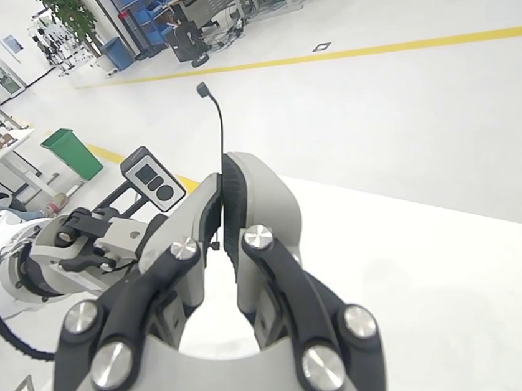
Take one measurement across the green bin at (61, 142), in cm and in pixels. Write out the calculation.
Real span ~ 48.1 cm
Opposite edges: (53, 134), (94, 175)
Apparent span = sqrt((94 - 53)**2 + (175 - 134)**2) = 58 px
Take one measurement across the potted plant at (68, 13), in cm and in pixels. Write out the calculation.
Real span ~ 50.7 cm
Opposite edges: (59, 23), (81, 2)
Apparent span = sqrt((81 - 59)**2 + (23 - 2)**2) = 30 px
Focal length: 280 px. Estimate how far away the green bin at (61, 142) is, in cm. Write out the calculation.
Distance from the camera = focal length * real span / apparent span = 280 * 48.1 / 58 = 232.2 cm
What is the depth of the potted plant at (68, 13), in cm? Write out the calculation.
Distance from the camera = focal length * real span / apparent span = 280 * 50.7 / 30 = 473.2 cm
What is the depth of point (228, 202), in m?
0.114
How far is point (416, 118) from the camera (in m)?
1.394
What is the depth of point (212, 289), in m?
0.454
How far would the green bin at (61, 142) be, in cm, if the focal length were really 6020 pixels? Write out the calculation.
Distance from the camera = focal length * real span / apparent span = 6020 * 48.1 / 58 = 4992.4 cm
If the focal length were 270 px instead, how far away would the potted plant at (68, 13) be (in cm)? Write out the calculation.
Distance from the camera = focal length * real span / apparent span = 270 * 50.7 / 30 = 456.3 cm
